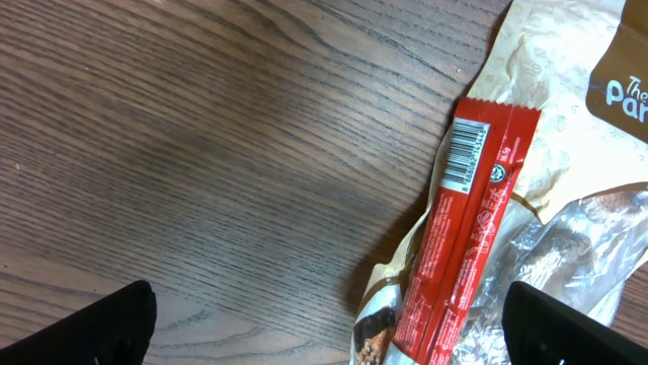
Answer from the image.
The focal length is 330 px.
**In the picture, is moving to the red bar wrapper from the centre a move towards or away from the right edge?**
towards

**Between the barcode and the image centre, which has the larger pixel x-coordinate, the centre or the object?**
the object

